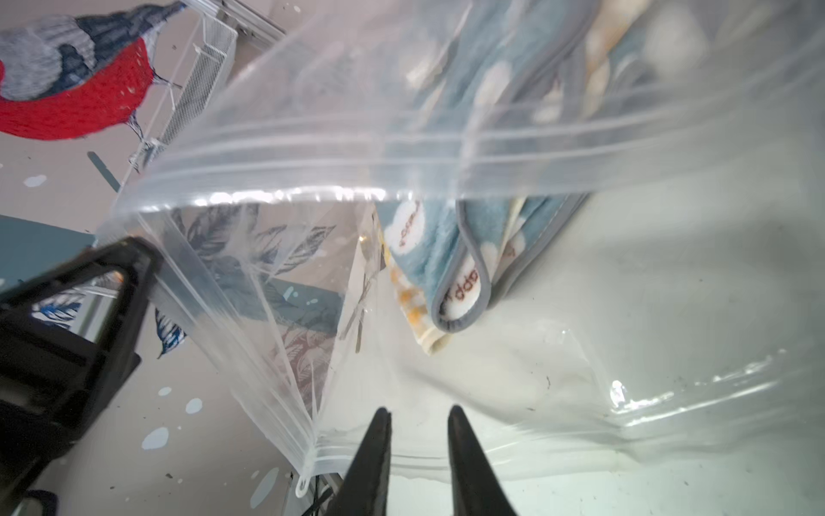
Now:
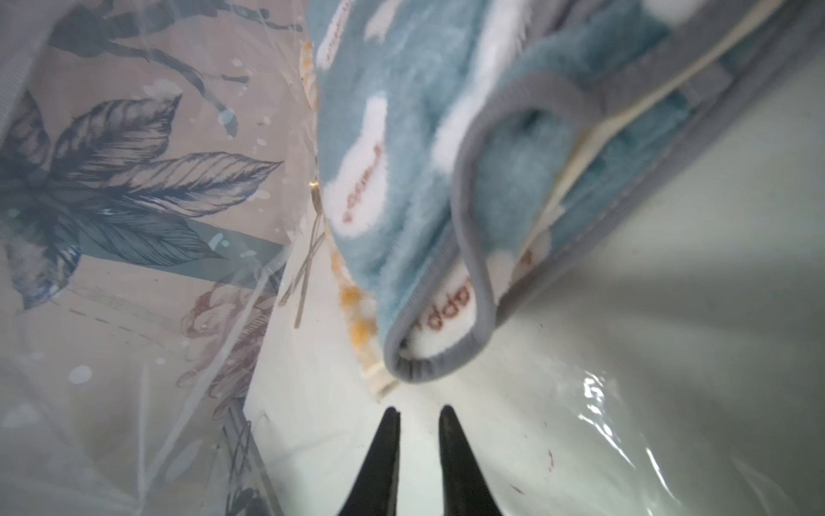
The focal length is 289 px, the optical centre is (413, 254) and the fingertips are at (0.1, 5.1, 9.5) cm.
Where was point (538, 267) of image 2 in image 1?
[519, 257]
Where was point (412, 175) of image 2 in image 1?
[437, 211]
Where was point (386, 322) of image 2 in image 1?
[430, 297]
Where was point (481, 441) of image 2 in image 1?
[503, 386]
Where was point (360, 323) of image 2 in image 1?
[414, 309]
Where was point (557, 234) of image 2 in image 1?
[527, 235]
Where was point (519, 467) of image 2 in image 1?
[530, 393]
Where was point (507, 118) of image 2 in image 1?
[478, 174]
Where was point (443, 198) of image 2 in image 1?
[455, 220]
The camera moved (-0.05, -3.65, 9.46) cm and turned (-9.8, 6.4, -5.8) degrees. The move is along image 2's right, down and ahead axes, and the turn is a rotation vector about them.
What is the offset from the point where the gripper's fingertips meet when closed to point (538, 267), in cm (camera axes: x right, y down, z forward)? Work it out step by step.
In image 1: (519, 257)
Lens distortion: small
With the camera's turn undone = (519, 257) rotated by (9.8, -6.4, 5.8) degrees = (486, 217)
Shift in x = 486 - 538 = -52 px
Pixels from centre = 486 - 413 = 73 px
Depth = (focal length × move right - pixels from centre × move ahead) / shift = (289 × (-0.05) - 73 × 9.46) / (-52) = (-14.45 - 690.58) / (-52) = -705.03 / (-52) = 13.6 cm
Right of the camera = (x - centre x) × depth / focal length = (538 - 413) × 13.6 / 289 = 5.9 cm
Down from the camera = (y - centre y) × depth / focal length = (267 - 254) × 13.6 / 289 = 0.6 cm
From the fingertips = (right, down, depth) - fingertips = (5.9, 0.6, 13.6) - (0.1, 5.1, 9.5) = (5.8, -4.5, 4.1) cm
Is that point where the fingertips would close? no
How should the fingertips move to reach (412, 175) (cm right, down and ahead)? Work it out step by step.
In image 1: (437, 211)
Lens distortion: small
With the camera's turn undone = (437, 211) rotated by (9.8, -6.4, 5.8) degrees = (412, 160)
Shift in y = 160 - 175 = -15 px
Pixels from centre = 160 - 254 = -94 px
Depth = (focal length × move down - pixels from centre × move ahead) / shift = (289 × (-3.65) - (-94) × 9.46) / (-15) = (-1054.85 - (-889.24)) / (-15) = -165.61 / (-15) = 11.0 cm
Right of the camera ≈ -0.1 cm
Down from the camera ≈ -2.8 cm
From the fingertips = (right, down, depth) - fingertips = (-0.1, -2.8, 11.0) - (0.1, 5.1, 9.5) = (-0.2, -7.9, 1.5) cm
Is that point where the fingertips would close? no
